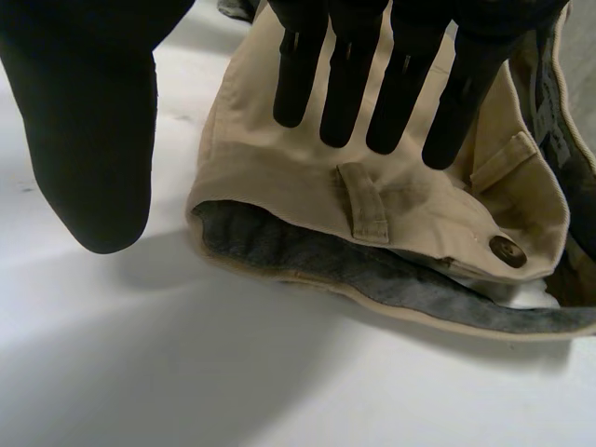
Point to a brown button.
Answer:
(507, 250)

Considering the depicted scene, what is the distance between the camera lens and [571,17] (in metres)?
0.597

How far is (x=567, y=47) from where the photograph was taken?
0.608m

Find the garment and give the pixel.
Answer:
[279, 167]

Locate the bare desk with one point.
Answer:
[186, 372]

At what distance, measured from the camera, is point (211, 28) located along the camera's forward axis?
0.367 metres
